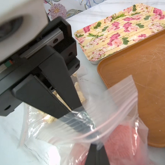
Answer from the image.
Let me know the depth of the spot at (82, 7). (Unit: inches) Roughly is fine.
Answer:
27
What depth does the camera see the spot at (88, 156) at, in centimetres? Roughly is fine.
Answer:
8
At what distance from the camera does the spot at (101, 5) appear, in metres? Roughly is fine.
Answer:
0.62
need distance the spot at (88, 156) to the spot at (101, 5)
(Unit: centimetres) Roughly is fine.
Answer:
69
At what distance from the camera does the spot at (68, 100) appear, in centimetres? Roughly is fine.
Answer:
10
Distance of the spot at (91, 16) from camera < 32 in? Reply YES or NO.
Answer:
YES
